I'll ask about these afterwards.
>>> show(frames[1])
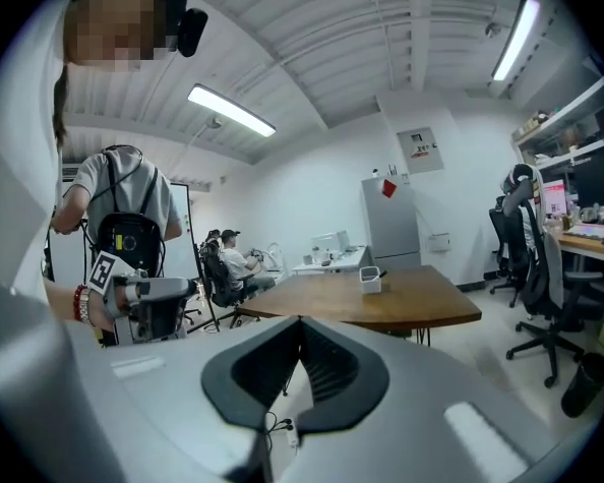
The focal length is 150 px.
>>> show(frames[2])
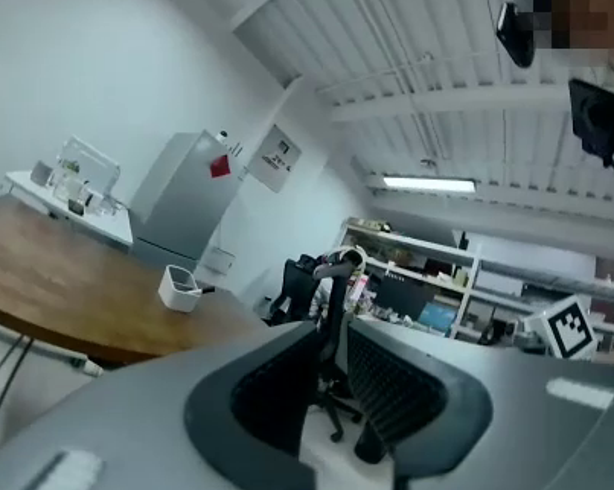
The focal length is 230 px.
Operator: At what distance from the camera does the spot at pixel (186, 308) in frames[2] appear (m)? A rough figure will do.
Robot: about 0.6 m
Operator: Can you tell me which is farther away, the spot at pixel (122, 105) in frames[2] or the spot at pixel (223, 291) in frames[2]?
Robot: the spot at pixel (122, 105) in frames[2]
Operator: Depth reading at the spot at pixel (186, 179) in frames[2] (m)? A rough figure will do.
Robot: about 1.4 m
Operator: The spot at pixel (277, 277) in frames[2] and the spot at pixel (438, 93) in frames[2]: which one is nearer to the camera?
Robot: the spot at pixel (438, 93) in frames[2]
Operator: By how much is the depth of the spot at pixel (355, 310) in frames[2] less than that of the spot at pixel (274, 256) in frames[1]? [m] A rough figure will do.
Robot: 0.5 m
